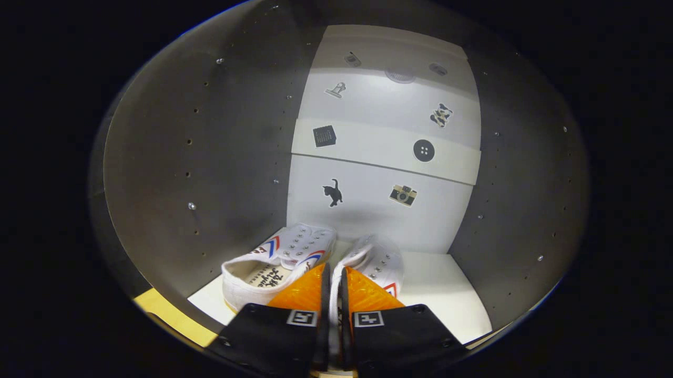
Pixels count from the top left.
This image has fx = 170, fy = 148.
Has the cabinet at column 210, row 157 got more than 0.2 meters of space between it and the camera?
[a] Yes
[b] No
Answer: [b]
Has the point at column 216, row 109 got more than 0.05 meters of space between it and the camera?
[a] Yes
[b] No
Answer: [a]
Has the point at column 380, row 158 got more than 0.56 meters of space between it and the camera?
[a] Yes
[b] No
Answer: [b]
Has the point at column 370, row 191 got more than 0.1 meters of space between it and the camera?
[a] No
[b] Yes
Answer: [b]
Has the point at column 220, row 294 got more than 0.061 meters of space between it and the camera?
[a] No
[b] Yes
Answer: [b]
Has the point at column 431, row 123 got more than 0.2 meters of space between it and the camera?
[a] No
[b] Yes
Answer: [b]
